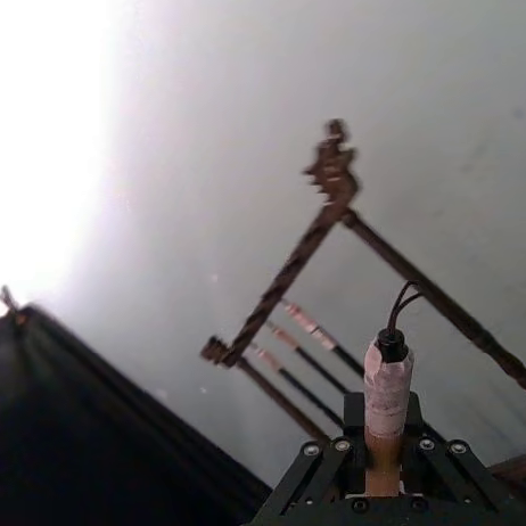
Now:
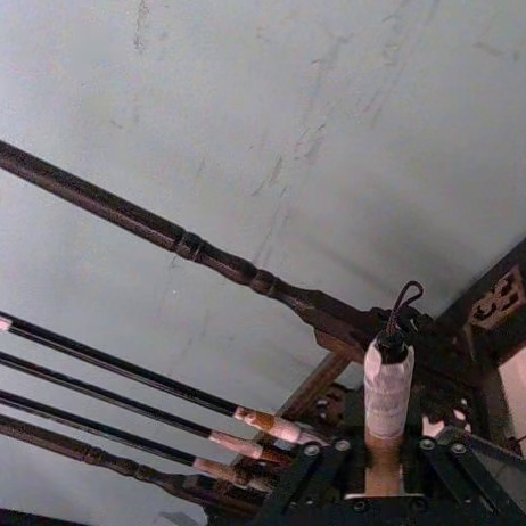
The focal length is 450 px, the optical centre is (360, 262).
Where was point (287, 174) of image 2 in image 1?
out of view
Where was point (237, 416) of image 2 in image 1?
hidden
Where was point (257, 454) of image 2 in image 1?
hidden
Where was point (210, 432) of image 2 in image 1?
hidden
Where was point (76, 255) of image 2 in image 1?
[348, 288]
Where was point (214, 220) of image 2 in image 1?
[466, 296]
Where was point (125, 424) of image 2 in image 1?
[319, 415]
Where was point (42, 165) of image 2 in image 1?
[407, 264]
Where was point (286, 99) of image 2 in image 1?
out of view
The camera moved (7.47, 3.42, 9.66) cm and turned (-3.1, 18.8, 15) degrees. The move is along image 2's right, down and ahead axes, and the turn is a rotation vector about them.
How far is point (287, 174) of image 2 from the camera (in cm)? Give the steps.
Match in image 1: out of view, so can't triangulate
Depth ≈ 32.1 cm
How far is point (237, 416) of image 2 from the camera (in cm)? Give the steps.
Match in image 1: hidden, so can't triangulate
Depth ≈ 28.4 cm
